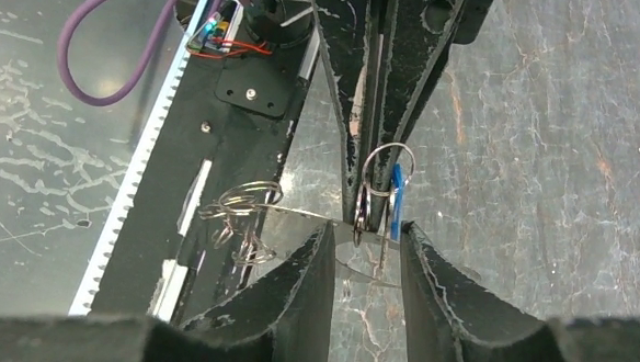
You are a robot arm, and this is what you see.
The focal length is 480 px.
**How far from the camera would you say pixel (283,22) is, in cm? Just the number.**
38.7

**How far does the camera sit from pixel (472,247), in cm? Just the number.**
45.7

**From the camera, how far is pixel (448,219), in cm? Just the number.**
46.1

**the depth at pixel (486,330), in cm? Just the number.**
6.9

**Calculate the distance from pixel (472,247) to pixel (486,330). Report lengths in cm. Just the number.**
41.1

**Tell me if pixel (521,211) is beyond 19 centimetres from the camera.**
yes

